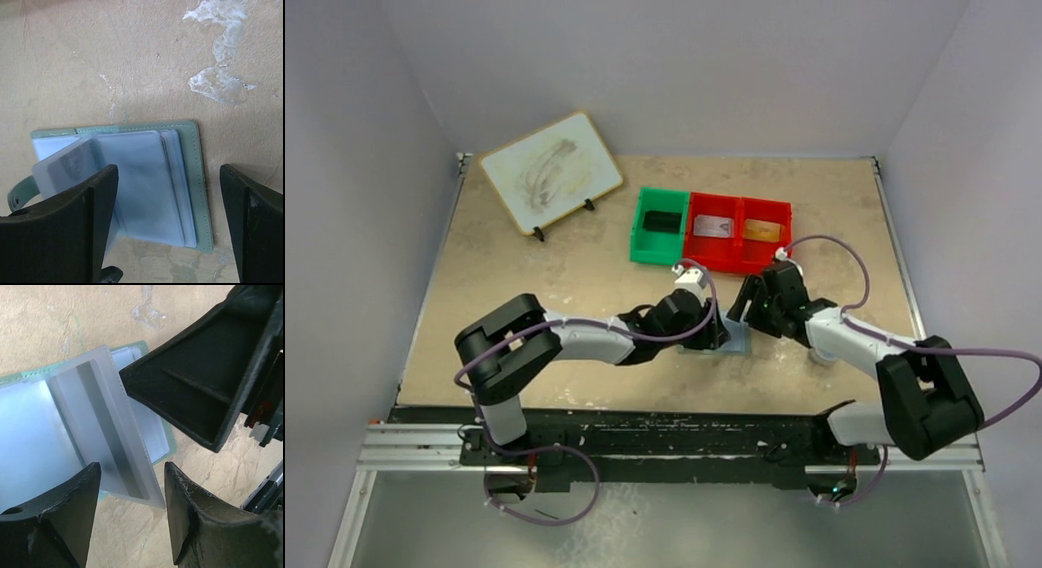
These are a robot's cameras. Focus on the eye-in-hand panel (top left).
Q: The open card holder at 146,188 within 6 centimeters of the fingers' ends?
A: yes
